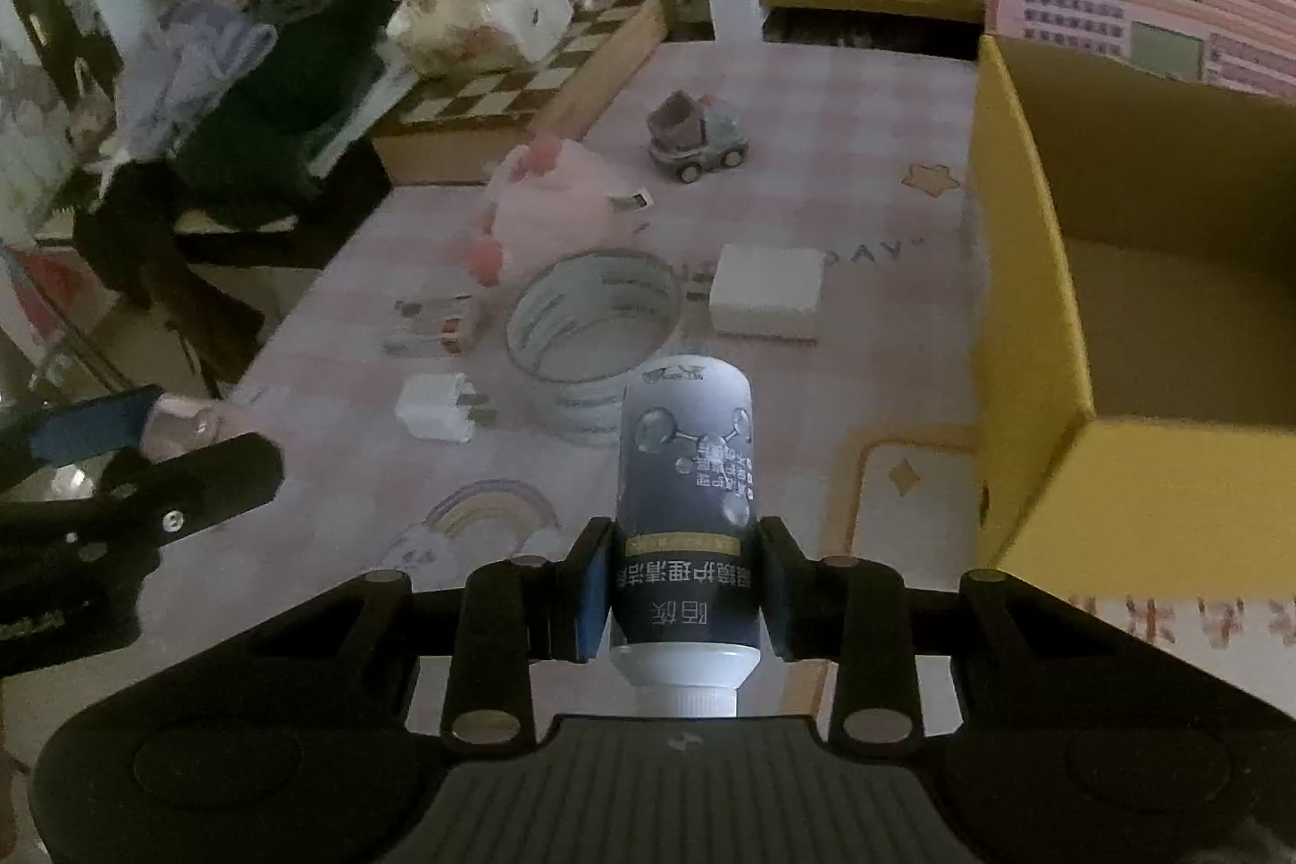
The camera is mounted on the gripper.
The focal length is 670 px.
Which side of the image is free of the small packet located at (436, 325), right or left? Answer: right
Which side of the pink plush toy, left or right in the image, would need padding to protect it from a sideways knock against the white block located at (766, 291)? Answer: right
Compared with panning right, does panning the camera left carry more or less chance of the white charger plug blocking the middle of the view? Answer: more
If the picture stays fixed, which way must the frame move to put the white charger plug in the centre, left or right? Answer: left
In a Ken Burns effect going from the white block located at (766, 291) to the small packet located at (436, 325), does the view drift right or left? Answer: left
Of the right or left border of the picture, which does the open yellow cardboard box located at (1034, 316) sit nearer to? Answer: right
